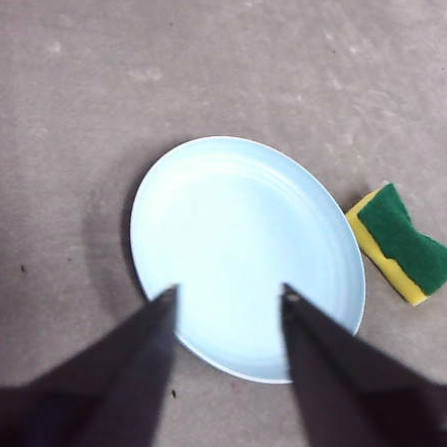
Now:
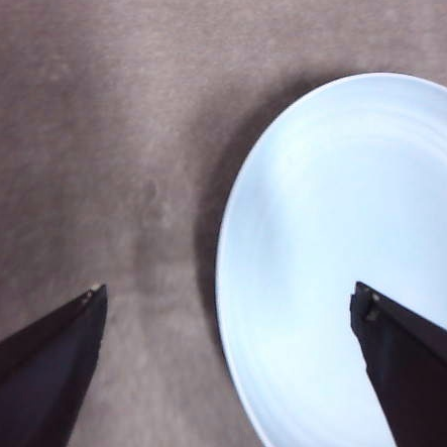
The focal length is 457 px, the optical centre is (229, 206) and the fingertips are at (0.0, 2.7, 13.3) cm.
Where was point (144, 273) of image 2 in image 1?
[88, 236]
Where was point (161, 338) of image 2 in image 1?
[99, 272]
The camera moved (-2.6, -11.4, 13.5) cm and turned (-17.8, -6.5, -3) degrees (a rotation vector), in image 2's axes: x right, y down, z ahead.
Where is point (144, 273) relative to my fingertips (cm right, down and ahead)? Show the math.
In image 1: (88, 236)
Lens distortion: small
Without the rotation = (88, 236) rotated by (17.8, 6.5, 3) degrees = (142, 87)
Parallax in y = 87 - 273 = -186 px
Pixels from centre = 87 - 206 = -119 px
Depth = (focal length · move down - pixels from centre · move ahead) / parallax = (457 · (-11.4) - (-119) · 13.5) / (-186) = (-5209.8 - (-1606.5)) / (-186) = -3603.3 / (-186) = 19.4 cm
Right of the camera = (x - centre x) · depth / focal length = (144 - 229) · 19.4 / 457 = -3.6 cm
Down from the camera = (y - centre y) · depth / focal length = (273 - 206) · 19.4 / 457 = 2.8 cm
From the fingertips = (right, down, depth) - fingertips = (-3.6, 2.8, 19.4) - (0.0, 2.7, 13.3) = (-3.6, 0.1, 6.1) cm
Between the fingers? no
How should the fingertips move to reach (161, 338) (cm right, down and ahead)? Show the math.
In image 1: (99, 272)
Lens distortion: small
Without the rotation = (99, 272) rotated by (17.8, 6.5, 3) degrees = (154, 123)
Parallax in y = 123 - 338 = -215 px
Pixels from centre = 123 - 206 = -83 px
Depth = (focal length · move down - pixels from centre · move ahead) / parallax = (457 · (-11.4) - (-83) · 13.5) / (-215) = (-5209.8 - (-1120.5)) / (-215) = -4089.3 / (-215) = 19.0 cm
Right of the camera = (x - centre x) · depth / focal length = (161 - 229) · 19.0 / 457 = -2.8 cm
Down from the camera = (y - centre y) · depth / focal length = (338 - 206) · 19.0 / 457 = 5.5 cm
From the fingertips = (right, down, depth) - fingertips = (-2.8, 5.5, 19.0) - (0.0, 2.7, 13.3) = (-2.8, 2.8, 5.7) cm
Between the fingers? no
